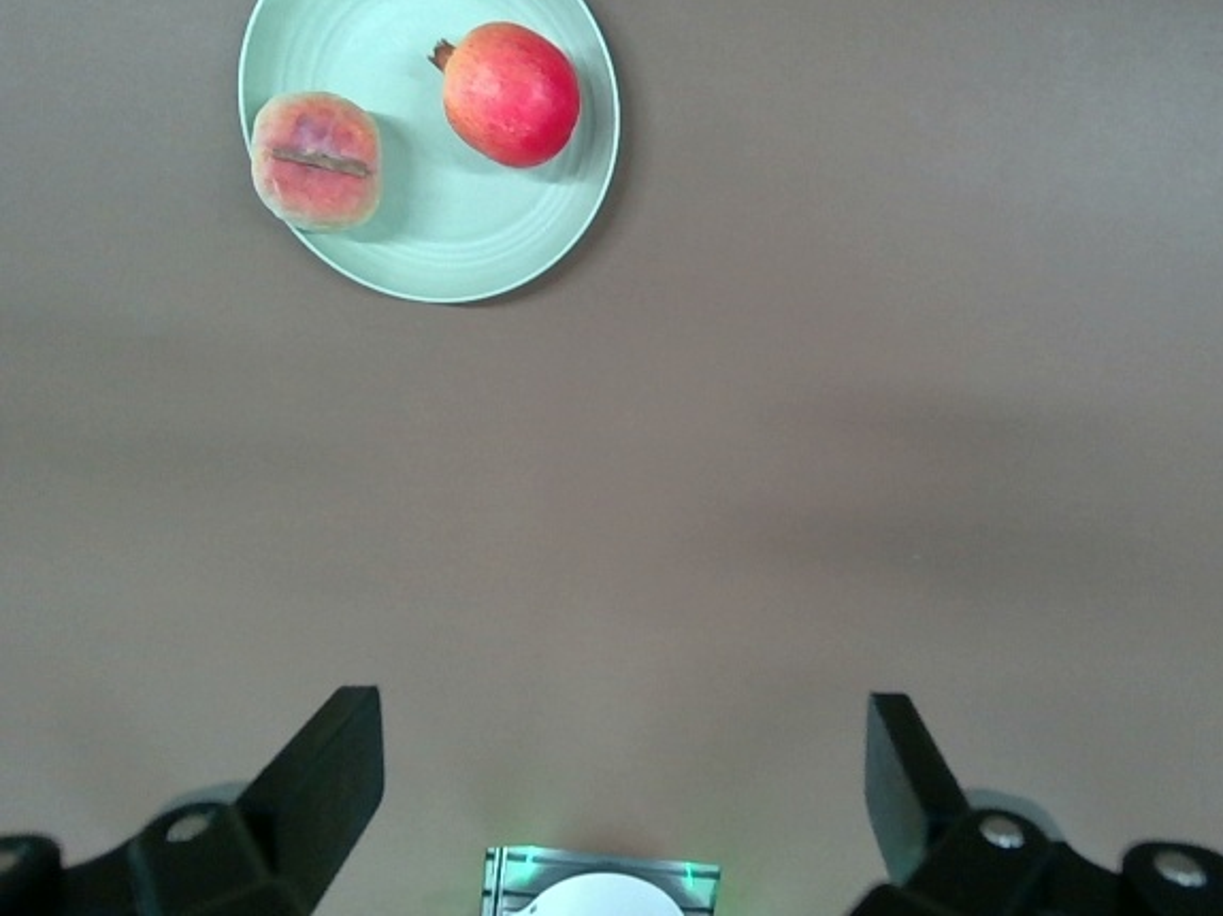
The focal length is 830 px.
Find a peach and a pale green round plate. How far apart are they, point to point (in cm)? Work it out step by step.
Peach: pixel (314, 143), depth ≈ 45.5 cm
Pale green round plate: pixel (348, 22), depth ≈ 49.6 cm
Gap in the image plane ≈ 8.7 cm
Depth gap = 49.6 - 45.5 = 4.1 cm
Total distance = √(gap in the image plane² + depth gap²) = √(8.7² + 4.1²) = 9.6 cm
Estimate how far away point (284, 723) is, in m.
0.637
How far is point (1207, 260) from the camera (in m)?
0.559
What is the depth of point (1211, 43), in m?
0.520
